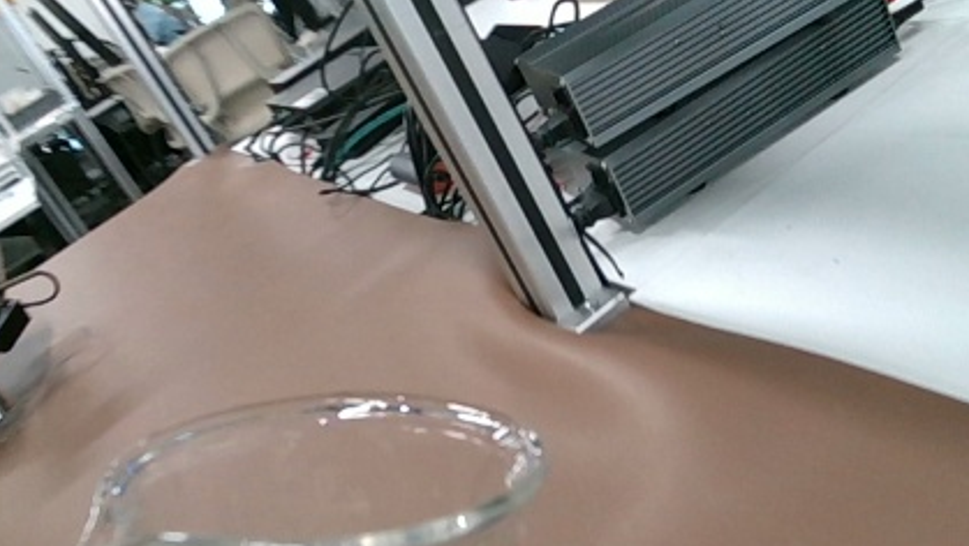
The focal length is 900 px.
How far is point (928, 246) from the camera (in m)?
0.46
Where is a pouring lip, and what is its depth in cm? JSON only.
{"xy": [112, 544], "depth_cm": 11.1}
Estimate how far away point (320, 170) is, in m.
1.16
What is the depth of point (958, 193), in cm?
48.8
